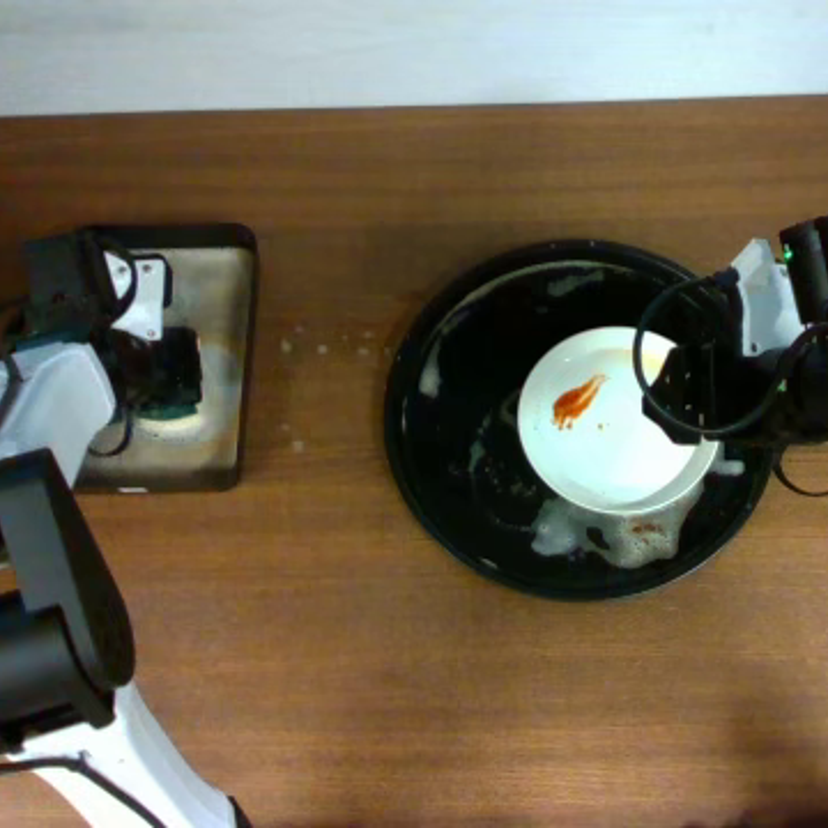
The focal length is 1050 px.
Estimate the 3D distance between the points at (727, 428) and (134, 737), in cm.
39.7
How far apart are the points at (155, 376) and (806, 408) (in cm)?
50.5
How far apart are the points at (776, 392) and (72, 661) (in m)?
0.426
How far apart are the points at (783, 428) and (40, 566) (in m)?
0.437
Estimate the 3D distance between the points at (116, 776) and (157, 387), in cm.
36.5
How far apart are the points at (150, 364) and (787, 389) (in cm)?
48.9
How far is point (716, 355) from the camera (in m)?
0.680
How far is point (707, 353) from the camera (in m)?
0.686
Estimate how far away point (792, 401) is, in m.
0.649
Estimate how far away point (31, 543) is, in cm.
49.7
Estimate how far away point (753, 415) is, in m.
0.685
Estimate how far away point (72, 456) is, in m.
0.601
